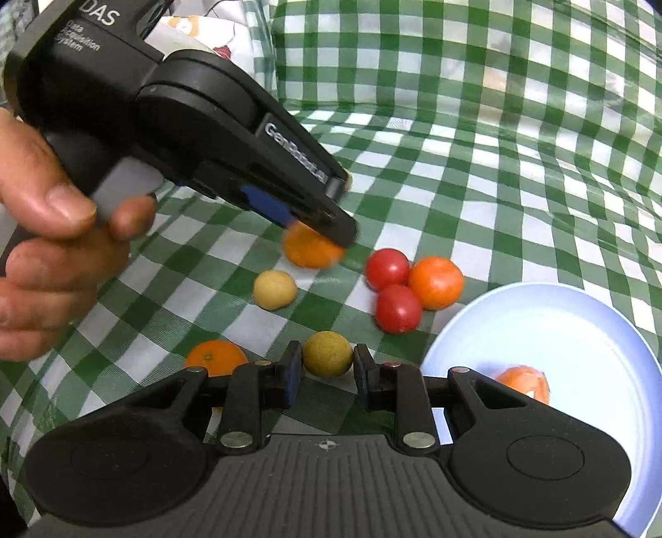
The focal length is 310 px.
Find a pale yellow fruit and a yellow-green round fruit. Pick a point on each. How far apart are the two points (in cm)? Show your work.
Pale yellow fruit: pixel (275, 290), depth: about 20.0 cm
Yellow-green round fruit: pixel (328, 354), depth: about 13.6 cm
Offset across the image: about 4.3 cm
Depth offset = 20.0 - 13.6 = 6.4 cm
Total distance = sqrt(offset across the image^2 + depth offset^2) = sqrt(4.3^2 + 6.4^2) = 7.7 cm
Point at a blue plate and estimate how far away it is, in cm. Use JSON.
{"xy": [579, 331], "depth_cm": 16.3}
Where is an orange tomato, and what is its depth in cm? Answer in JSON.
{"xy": [435, 282], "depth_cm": 19.1}
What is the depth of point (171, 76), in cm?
6.6
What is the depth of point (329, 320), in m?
0.20
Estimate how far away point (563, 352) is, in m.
0.16
